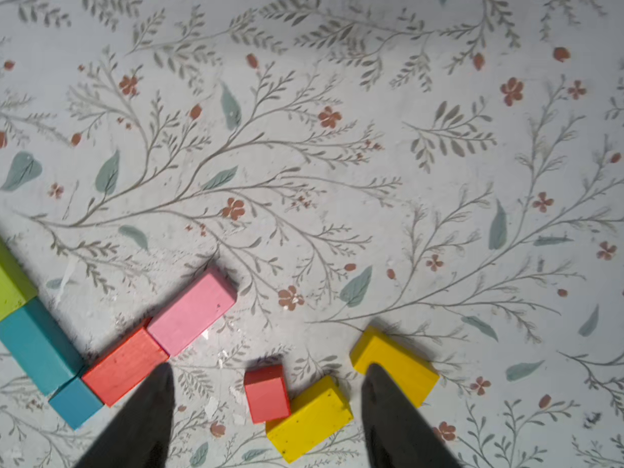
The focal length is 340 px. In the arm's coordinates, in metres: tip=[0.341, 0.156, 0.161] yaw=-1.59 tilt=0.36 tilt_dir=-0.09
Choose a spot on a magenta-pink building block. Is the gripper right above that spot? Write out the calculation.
Magenta-pink building block: pixel (208, 298)
Spot straight below the gripper: (269, 238)
Error right in the picture ≈ -0.043 m
Error up in the picture ≈ -0.036 m
Picture right, in the arm's axes = (cos(yaw), sin(yaw)) = (cos(-1.59), sin(-1.59)) = (-0.019, -1.000)
Picture up, in the arm's axes = (-sin(yaw), cos(yaw)) = (1.000, -0.019)
Move = error right · picture right + error up · picture up = -0.043 · (-0.019, -1.000) + (-0.036) · (1.000, -0.019) = (-0.035, 0.044) m
Goal = tip + move = (0.341, 0.156) + (-0.035, 0.044) = (0.306, 0.200) m
Distance to move = √((-0.035)² + 0.044²) = 0.056 m
Lined up (within 0.02 m)? 0.056 ≥ 0.02, so no
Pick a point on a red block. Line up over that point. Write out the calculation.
Red block: pixel (265, 387)
Spot straight below the gripper: (269, 238)
Error right in the picture ≈ -0.003 m
Error up in the picture ≈ -0.101 m
Picture right, in the arm's axes = (cos(yaw), sin(yaw)) = (cos(-1.59), sin(-1.59)) = (-0.019, -1.000)
Picture up, in the arm's axes = (-sin(yaw), cos(yaw)) = (1.000, -0.019)
Move = error right · picture right + error up · picture up = -0.003 · (-0.019, -1.000) + (-0.101) · (1.000, -0.019) = (-0.101, 0.005) m
Goal = tip + move = (0.341, 0.156) + (-0.101, 0.005) = (0.240, 0.161) m
Distance to move = √((-0.101)² + 0.005²) = 0.101 m
Lined up before the move (within 0.02 m)? 0.101 ≥ 0.02, so no
